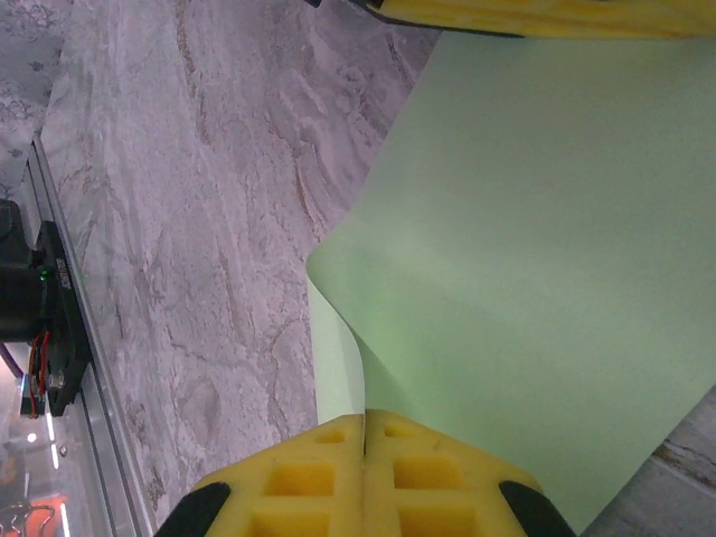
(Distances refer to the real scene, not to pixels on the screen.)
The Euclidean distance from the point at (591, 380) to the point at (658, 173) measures 0.043 m.
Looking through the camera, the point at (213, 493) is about 0.061 m away.
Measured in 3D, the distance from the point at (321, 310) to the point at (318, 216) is 0.033 m.
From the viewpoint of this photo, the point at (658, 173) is 0.084 m away.
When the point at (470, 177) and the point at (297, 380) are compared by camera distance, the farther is the point at (297, 380).
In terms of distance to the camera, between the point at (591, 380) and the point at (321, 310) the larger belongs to the point at (321, 310).
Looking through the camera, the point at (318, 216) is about 0.153 m away.
